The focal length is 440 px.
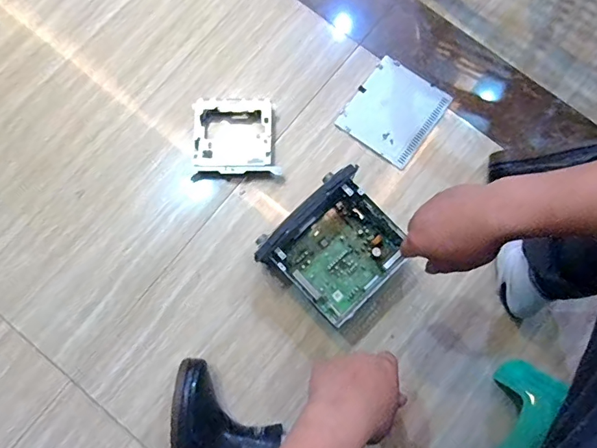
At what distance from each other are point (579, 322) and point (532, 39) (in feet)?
1.777

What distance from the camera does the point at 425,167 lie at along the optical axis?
810mm

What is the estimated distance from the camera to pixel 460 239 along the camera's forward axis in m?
0.384

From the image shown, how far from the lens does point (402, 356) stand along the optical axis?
0.751 metres

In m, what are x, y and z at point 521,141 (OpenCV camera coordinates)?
(0.415, -0.154, 0.809)

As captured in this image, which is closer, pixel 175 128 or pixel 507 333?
pixel 507 333

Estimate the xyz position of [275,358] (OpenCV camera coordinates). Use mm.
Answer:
(-39, 229, 758)

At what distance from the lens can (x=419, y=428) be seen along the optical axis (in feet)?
2.407

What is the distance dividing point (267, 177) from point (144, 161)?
23.6 centimetres

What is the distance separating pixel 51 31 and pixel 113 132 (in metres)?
0.258

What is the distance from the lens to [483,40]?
869 millimetres

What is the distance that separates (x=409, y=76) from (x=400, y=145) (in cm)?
14.2

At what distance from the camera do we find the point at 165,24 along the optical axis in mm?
903

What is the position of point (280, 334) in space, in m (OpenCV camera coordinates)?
(-0.030, 0.192, 0.769)

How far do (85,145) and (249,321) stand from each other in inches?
17.77

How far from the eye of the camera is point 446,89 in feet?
2.756

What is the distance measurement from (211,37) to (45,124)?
0.352 metres

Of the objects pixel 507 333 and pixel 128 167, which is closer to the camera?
pixel 507 333

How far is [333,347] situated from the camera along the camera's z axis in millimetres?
760

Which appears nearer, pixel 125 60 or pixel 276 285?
pixel 276 285

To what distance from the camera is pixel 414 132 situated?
0.821m
